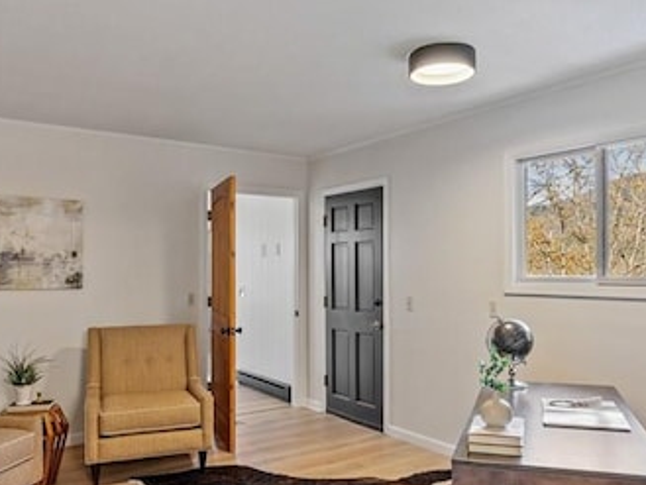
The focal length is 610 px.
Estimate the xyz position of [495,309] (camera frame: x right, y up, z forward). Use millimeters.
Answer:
(1154, -453, 4049)

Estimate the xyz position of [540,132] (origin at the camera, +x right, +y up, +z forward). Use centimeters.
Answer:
(135, 68, 384)

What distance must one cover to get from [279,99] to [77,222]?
1.93m

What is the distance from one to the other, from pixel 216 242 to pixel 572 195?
2.57 meters

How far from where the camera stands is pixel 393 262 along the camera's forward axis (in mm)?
4896

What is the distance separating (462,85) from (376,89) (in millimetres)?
511

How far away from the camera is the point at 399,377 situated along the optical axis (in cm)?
481

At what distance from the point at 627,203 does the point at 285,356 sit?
12.3ft

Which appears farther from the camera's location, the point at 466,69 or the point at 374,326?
the point at 374,326

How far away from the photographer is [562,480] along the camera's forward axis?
67.7 inches

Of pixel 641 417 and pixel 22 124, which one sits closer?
pixel 641 417

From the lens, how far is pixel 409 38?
116 inches

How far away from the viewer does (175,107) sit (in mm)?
4113

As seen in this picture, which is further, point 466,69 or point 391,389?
point 391,389

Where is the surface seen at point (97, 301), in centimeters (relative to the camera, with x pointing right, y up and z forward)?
(-178, -47, 475)

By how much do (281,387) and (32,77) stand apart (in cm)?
392

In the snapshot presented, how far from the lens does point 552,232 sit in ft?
12.5

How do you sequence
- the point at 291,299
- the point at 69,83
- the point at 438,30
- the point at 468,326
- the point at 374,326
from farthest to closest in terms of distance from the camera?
the point at 291,299 → the point at 374,326 → the point at 468,326 → the point at 69,83 → the point at 438,30

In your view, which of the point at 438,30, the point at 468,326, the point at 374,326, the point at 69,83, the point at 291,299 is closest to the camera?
the point at 438,30

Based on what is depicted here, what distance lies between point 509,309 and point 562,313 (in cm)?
38

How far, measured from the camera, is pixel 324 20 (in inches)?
107

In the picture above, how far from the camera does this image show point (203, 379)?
15.3 feet

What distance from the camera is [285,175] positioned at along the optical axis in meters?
5.78
